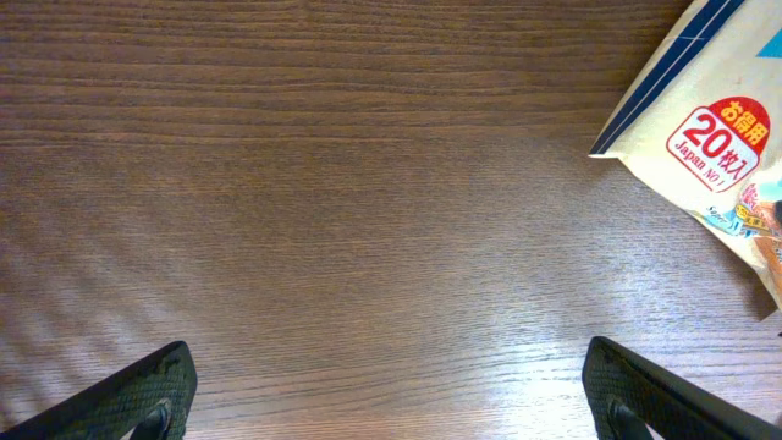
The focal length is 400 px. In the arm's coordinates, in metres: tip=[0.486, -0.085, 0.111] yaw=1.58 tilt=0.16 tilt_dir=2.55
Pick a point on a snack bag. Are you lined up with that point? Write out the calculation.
Snack bag: at (693, 127)
Where the gripper would land: (369, 214)
Gap right in the image ≈ 0.137 m
Gap up in the image ≈ 0.049 m
Image right, in the arm's axes = (cos(yaw), sin(yaw)) = (cos(1.58), sin(1.58)) = (-0.009, 1.000)
Image up, in the arm's axes = (-sin(yaw), cos(yaw)) = (-1.000, -0.009)
Move = gap right * image right + gap up * image up = 0.137 * (-0.009, 1.000) + 0.049 * (-1.000, -0.009) = (-0.050, 0.137) m
Target = tip + move = (0.486, -0.085) + (-0.050, 0.137) = (0.436, 0.052) m
Length of the move = sqrt((-0.050)^2 + 0.137^2) = 0.146 m
Lined up (within 0.02 m)? 0.146 >= 0.02, so no
